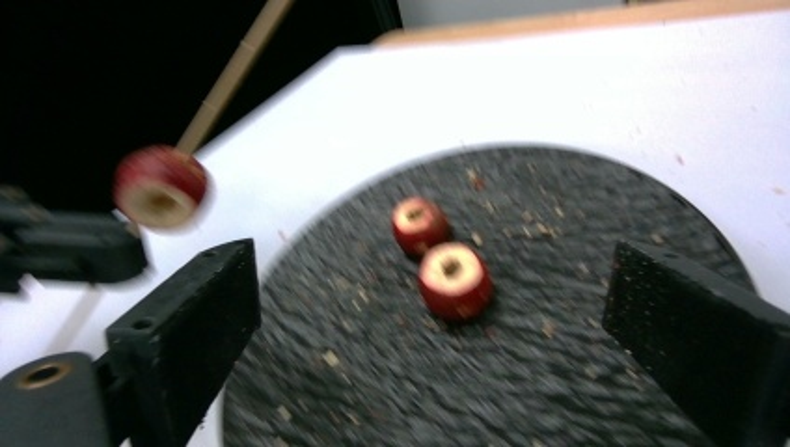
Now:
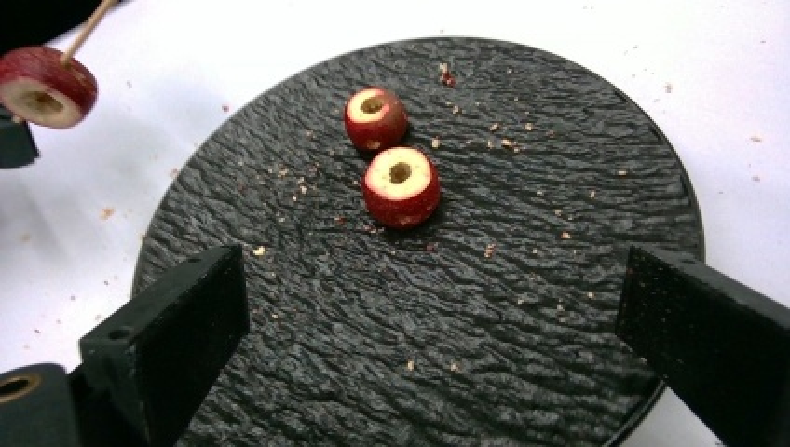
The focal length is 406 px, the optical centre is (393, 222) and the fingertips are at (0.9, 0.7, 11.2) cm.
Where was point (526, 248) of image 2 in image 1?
[583, 321]
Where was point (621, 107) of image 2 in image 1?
[640, 183]
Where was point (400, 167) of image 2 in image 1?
[450, 261]
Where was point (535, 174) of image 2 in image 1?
[576, 253]
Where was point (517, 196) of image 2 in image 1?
[564, 276]
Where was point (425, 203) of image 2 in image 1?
[479, 292]
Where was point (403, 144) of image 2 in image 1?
[448, 241]
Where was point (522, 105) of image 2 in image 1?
[550, 195]
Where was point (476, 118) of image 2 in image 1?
[510, 213]
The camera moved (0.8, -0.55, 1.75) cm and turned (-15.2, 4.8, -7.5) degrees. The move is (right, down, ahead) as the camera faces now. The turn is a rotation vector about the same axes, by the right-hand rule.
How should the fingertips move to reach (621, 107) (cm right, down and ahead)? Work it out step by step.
Match in image 1: (640, 183)
Lens distortion: small
With the camera's turn undone = (640, 183) rotated by (15.2, -4.8, 7.5) degrees = (617, 105)
Parallax in x = 617 - 621 = -4 px, too small to triangulate
Estimated depth ≈ 15.8 cm
Right of the camera = (x - centre x) * depth / focal length = (621 - 393) * 15.8 / 406 = 8.9 cm
Down from the camera = (y - centre y) * depth / focal length = (107 - 222) * 15.8 / 406 = -4.5 cm
From the fingertips = (right, down, depth) - fingertips = (8.9, -4.5, 15.8) - (0.9, 0.7, 11.2) = (8.0, -5.2, 4.6) cm
Would the fingertips close on that exact spot? no
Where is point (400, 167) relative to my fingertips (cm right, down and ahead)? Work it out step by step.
Match in image 1: (450, 261)
Lens distortion: small
With the camera's turn undone = (450, 261) rotated by (15.2, -4.8, 7.5) degrees = (417, 158)
Parallax in x = 417 - 400 = 17 px
Pixels from centre = 417 - 393 = 24 px
Depth = (focal length * move right - pixels from centre * move ahead) / parallax = (406 * 0.8 - 24 * 1.75) / 17 = (324.8 - 42) / 17 = 282.8 / 17 = 16.6 cm
Right of the camera = (x - centre x) * depth / focal length = (400 - 393) * 16.6 / 406 = 0.3 cm
Down from the camera = (y - centre y) * depth / focal length = (167 - 222) * 16.6 / 406 = -2.2 cm
From the fingertips = (right, down, depth) - fingertips = (0.3, -2.2, 16.6) - (0.9, 0.7, 11.2) = (-0.6, -2.9, 5.4) cm
Would the fingertips close on that exact spot? no
